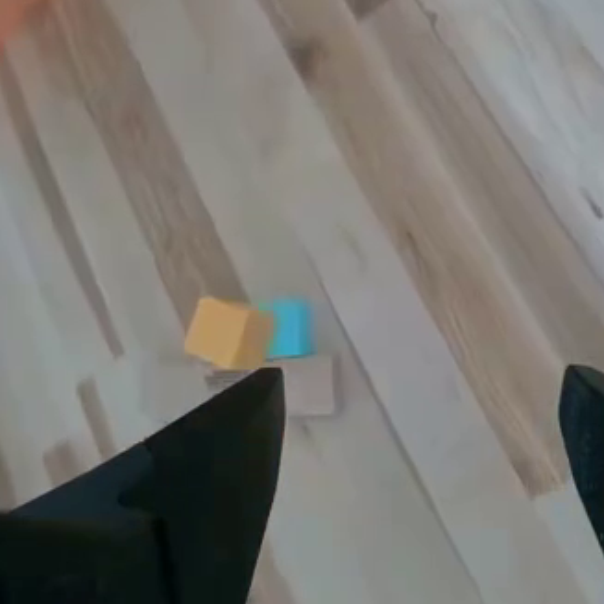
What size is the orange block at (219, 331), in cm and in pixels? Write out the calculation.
Physical span ≈ 4.0 cm
Opposite edges: (191, 322), (266, 347)
Apparent span = √((266 - 191)² + (347 - 322)²) = 79 px
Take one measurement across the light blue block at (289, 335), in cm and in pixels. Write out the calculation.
Physical span ≈ 3.1 cm
Opposite edges: (286, 297), (292, 356)
Apparent span = √((292 - 286)² + (356 - 297)²) = 59 px
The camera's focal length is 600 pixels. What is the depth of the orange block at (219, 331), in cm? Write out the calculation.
Depth = focal length · physical span / apparent span = 600 · 4.0 / 79 = 30.4 cm
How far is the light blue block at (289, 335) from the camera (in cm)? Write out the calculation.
Depth = focal length · physical span / apparent span = 600 · 3.1 / 59 = 31.5 cm
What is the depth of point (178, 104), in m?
0.37
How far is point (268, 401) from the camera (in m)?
0.09
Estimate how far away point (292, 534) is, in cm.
32.0
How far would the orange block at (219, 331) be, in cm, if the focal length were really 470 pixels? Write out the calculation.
Depth = focal length · physical span / apparent span = 470 · 4.0 / 79 = 23.8 cm
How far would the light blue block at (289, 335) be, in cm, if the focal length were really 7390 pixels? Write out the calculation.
Depth = focal length · physical span / apparent span = 7390 · 3.1 / 59 = 388.3 cm
